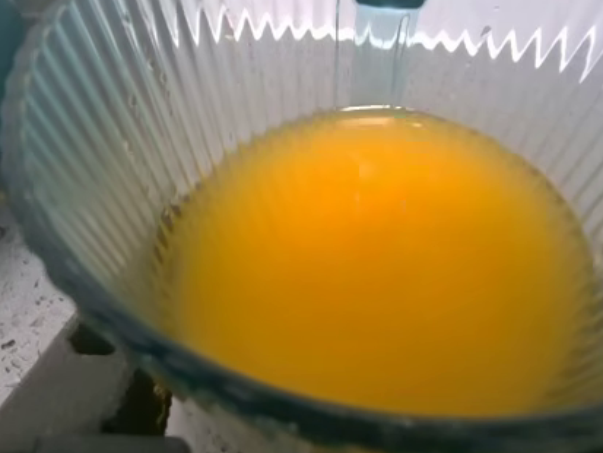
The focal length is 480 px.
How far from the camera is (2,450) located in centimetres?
6.3

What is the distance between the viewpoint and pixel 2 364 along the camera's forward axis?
13.9cm

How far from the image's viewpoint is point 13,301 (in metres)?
0.151

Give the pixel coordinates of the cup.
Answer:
(137, 157)

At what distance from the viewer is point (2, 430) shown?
0.215 feet

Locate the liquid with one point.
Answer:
(380, 259)

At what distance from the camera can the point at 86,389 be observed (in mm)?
73
